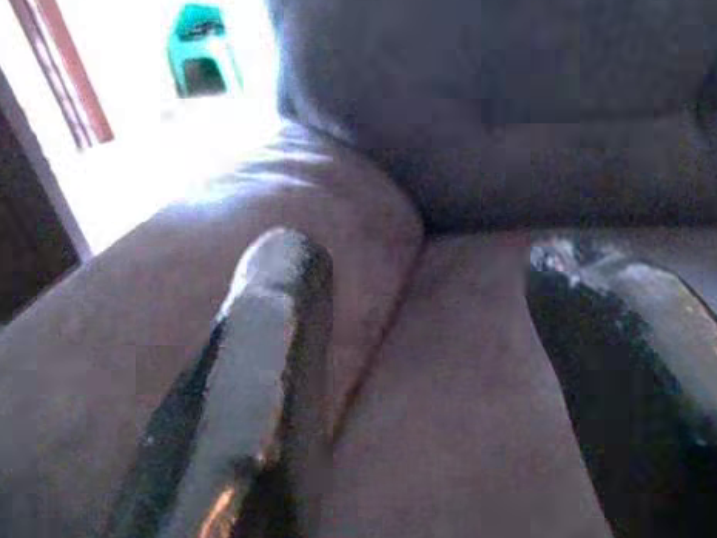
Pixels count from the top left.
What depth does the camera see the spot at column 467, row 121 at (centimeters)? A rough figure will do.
71 cm.
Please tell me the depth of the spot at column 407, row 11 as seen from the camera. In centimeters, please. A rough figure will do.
70 cm.
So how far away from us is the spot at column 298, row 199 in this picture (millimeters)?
646 mm.
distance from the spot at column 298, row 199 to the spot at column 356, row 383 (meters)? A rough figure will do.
0.21 m.
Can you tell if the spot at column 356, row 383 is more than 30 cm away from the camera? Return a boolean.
True
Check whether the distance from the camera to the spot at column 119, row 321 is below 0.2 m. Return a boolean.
False
